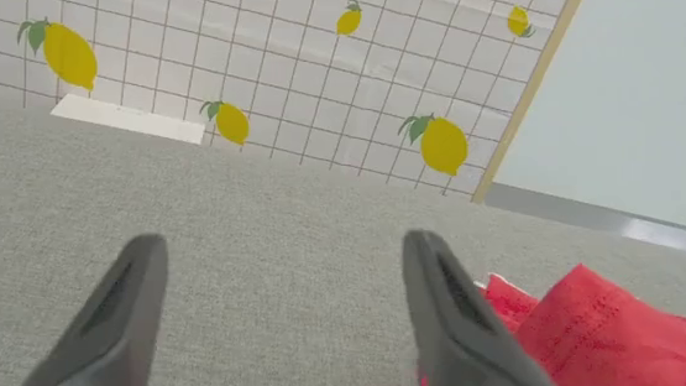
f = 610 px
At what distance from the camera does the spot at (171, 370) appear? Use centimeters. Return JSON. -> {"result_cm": 23.9}
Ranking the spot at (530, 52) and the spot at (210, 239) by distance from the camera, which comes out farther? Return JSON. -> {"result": "spot at (530, 52)"}
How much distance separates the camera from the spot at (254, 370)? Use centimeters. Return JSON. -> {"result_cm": 25.3}
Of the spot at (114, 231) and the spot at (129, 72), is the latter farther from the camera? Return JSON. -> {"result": true}
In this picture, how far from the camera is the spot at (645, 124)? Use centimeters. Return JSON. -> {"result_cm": 119.8}
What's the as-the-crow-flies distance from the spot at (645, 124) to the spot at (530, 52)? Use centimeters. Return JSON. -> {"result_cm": 40.9}
